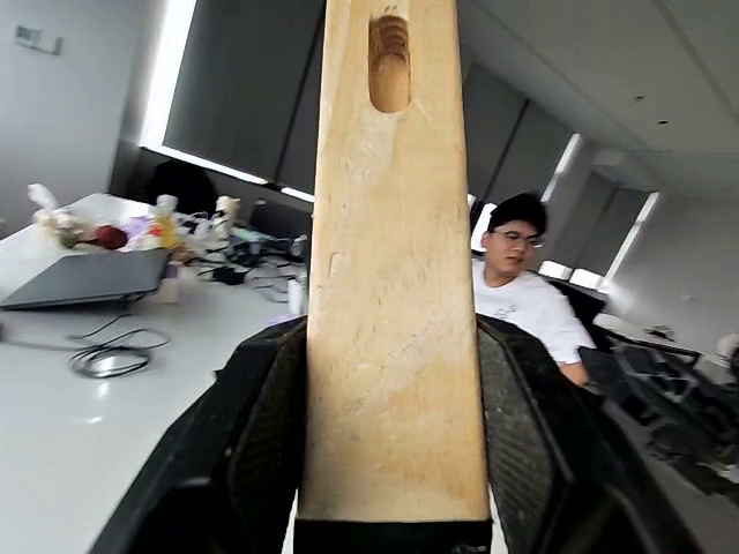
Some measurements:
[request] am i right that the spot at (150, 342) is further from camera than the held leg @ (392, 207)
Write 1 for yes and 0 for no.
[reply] 1
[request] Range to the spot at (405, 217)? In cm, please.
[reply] 9
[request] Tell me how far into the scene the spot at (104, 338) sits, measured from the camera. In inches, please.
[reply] 24
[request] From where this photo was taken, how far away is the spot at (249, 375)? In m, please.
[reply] 0.06
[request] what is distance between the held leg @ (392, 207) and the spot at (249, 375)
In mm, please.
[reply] 52
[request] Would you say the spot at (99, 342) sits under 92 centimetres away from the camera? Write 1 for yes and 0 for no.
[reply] 1
